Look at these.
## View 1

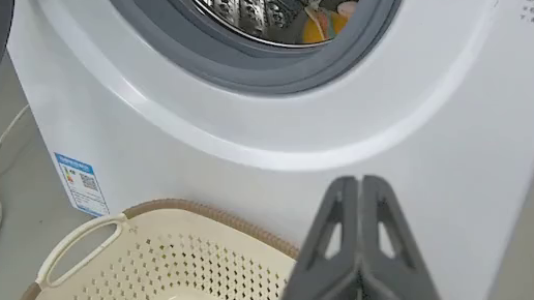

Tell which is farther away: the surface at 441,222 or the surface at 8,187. the surface at 8,187
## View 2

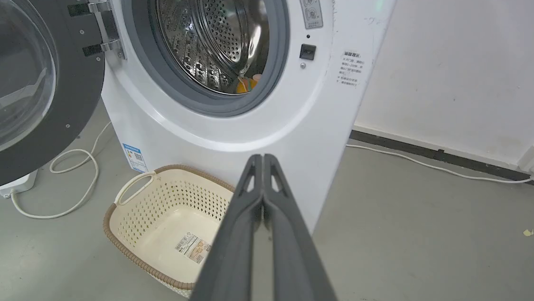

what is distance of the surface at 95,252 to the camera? 22.3 inches
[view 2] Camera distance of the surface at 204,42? 29.5 inches
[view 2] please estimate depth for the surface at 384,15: 11.3 inches
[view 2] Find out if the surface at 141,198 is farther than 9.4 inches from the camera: yes
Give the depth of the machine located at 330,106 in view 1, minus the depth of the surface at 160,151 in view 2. -5.8 inches
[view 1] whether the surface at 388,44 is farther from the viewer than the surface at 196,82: no
